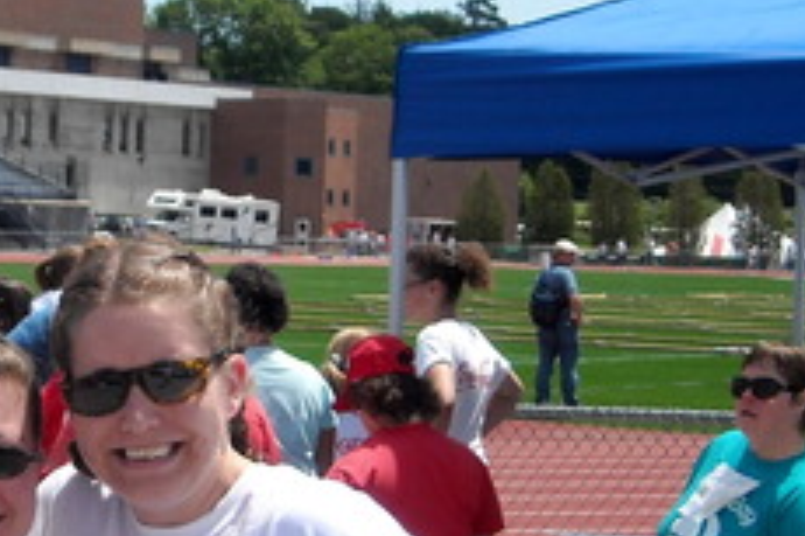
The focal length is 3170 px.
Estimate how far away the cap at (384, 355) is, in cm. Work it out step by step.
Edges: (346, 363), (413, 353)
Actual size ≈ 18.8 cm
Apparent size = √((413 − 346)² + (363 − 353)²) = 68 px
Distance = focal length × actual size / apparent size = 3170 × 18.8 / 68 = 876.4 cm
